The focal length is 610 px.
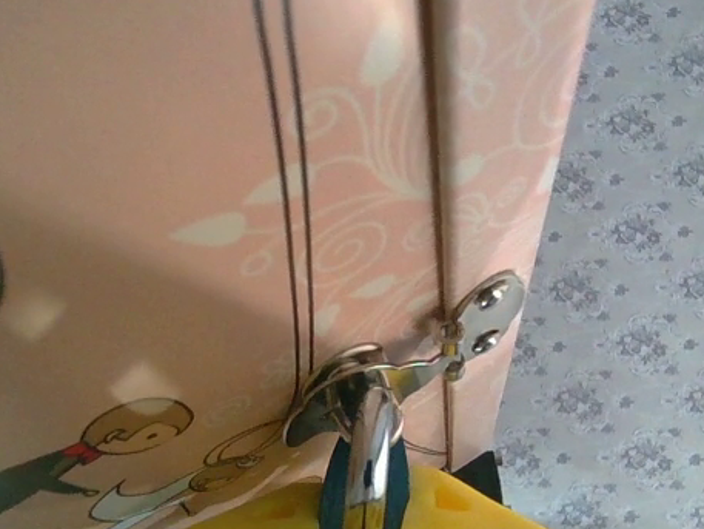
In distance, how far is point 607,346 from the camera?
0.629 meters

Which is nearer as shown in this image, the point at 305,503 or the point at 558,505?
the point at 305,503

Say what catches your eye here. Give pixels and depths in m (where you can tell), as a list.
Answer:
- pink tin (124, 148)
- shiny clasp (355, 387): 0.085 m
- padlock (362, 511): 0.071 m

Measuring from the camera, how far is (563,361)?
634 millimetres

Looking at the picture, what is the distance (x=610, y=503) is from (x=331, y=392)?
63.3 cm

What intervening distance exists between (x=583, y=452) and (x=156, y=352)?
64.0 cm

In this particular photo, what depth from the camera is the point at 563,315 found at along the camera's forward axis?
638 mm

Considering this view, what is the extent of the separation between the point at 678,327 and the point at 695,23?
0.322 metres

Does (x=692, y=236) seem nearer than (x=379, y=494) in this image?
No

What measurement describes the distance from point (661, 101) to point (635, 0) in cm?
11.4

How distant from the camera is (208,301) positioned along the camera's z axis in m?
0.066

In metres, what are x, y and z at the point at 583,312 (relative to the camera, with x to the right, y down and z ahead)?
(0.243, 0.051, 0.636)

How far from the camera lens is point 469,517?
0.247ft

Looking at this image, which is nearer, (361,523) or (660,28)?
(361,523)

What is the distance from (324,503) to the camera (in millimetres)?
75

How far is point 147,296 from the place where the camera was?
0.062 meters

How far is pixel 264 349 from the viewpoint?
78mm

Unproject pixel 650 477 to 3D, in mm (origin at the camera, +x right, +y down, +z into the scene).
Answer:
(307, 218, 610)
